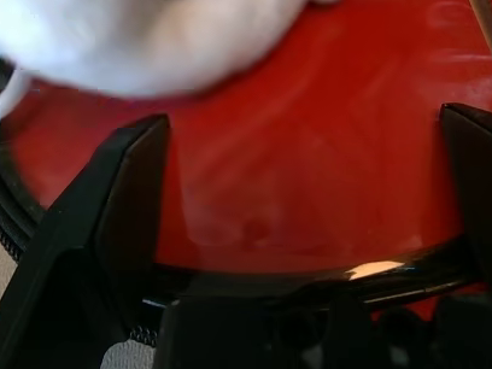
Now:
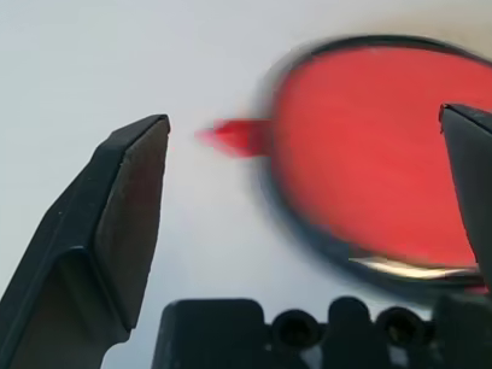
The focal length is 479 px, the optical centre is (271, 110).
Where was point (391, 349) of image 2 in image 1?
on the gripper
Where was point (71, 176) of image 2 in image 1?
out of view
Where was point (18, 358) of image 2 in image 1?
on the gripper
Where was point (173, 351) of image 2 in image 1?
on the gripper
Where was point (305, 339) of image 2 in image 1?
on the gripper
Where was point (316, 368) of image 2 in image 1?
on the gripper
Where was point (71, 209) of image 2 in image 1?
on the gripper
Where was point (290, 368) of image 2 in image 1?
on the gripper
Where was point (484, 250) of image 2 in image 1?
on the gripper
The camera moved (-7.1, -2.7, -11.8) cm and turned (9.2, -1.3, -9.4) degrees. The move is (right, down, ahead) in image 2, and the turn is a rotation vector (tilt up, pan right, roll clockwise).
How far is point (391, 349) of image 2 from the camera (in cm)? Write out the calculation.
Same point in image 1: it moves with the camera, so can't triangulate
Depth ≈ 5.8 cm
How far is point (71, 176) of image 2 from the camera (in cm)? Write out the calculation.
Same point in image 1: out of view, so can't triangulate
Depth ≈ 24.1 cm
